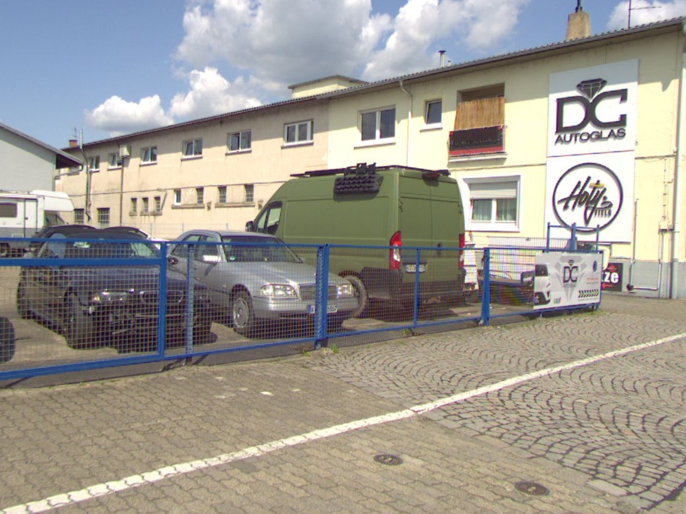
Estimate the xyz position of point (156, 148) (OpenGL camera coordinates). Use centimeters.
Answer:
(-1110, 621, -3586)

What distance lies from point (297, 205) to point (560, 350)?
17.8ft

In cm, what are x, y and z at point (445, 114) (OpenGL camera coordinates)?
(359, 491, -2294)

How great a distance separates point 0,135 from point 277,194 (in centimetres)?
2520

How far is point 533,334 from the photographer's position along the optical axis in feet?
32.5

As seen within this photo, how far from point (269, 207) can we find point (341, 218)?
215cm

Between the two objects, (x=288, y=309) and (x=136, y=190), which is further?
(x=136, y=190)

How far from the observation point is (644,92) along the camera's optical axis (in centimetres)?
1877

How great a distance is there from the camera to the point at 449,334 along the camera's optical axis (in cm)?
954

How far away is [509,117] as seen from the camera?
21341 millimetres

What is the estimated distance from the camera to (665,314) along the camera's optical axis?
13.7 m

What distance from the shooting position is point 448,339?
349 inches

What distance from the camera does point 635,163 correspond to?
1891 centimetres

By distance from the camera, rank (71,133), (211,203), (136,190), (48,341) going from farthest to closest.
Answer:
(71,133), (136,190), (211,203), (48,341)

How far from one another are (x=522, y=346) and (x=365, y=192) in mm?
3616

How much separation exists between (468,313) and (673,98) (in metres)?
10.4

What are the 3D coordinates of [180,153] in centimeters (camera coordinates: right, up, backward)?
(-918, 564, -3428)

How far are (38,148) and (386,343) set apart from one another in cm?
3014

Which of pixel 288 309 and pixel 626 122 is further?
pixel 626 122

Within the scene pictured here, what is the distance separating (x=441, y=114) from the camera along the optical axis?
76.3 feet

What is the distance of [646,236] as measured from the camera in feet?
61.7

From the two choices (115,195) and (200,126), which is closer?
(200,126)

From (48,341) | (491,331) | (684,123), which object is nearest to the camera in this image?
(48,341)
